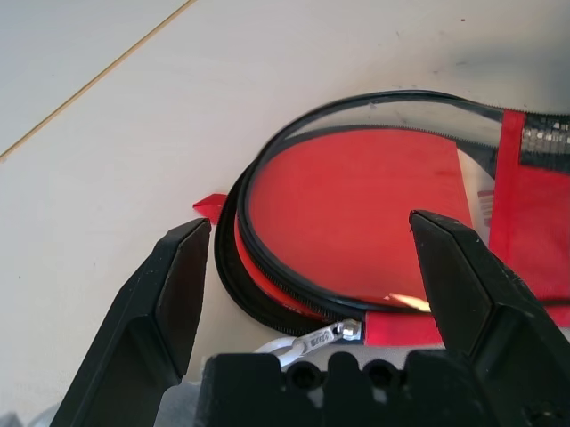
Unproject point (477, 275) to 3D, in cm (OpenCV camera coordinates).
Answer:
(4.5, 1.4, 8.2)

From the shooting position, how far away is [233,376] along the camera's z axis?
62mm

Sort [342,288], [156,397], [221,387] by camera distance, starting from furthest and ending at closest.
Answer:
1. [342,288]
2. [156,397]
3. [221,387]

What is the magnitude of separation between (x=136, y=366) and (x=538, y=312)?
0.09 meters

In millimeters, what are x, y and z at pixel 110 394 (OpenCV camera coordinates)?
(-33, 34, 67)

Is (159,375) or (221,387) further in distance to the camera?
(159,375)

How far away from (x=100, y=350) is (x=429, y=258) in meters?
0.09

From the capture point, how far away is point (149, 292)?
8.2cm

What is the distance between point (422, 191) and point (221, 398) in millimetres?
199

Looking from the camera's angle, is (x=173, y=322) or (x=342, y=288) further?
(x=342, y=288)

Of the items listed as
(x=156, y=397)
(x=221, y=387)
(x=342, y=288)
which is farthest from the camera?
(x=342, y=288)

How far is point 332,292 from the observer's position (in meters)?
0.20

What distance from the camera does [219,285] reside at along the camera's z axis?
0.785ft

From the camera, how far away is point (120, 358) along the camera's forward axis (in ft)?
0.23

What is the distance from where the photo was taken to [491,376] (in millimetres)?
79

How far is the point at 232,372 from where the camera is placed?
6.3 centimetres

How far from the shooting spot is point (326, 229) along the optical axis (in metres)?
0.22

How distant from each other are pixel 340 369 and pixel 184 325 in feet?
0.16

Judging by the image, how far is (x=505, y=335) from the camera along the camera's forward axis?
0.246 feet

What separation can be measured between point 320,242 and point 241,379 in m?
0.16

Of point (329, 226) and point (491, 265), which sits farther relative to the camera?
point (329, 226)

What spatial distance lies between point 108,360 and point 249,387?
0.03 metres

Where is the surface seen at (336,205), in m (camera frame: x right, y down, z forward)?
(0.033, -0.007, 0.231)
